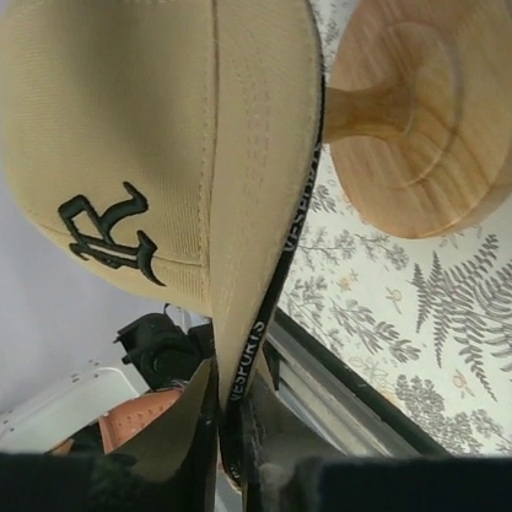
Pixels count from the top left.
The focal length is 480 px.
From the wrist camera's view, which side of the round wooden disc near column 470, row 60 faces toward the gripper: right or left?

left

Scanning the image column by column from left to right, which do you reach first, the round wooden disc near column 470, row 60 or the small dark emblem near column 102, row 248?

the small dark emblem

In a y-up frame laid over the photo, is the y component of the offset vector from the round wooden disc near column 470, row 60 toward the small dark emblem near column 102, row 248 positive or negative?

negative

